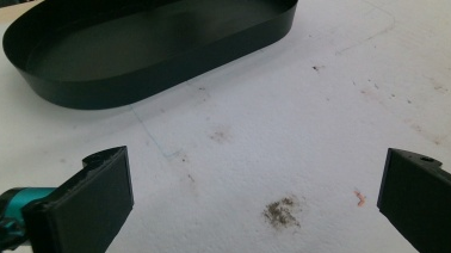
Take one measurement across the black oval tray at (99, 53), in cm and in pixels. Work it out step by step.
True size ≈ 20.3 cm
Opposite edges: (6, 54), (246, 54)
Size in pixels = 246 − 6 = 240 px
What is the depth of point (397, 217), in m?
0.09
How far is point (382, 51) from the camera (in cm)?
27.9
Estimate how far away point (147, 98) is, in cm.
21.6
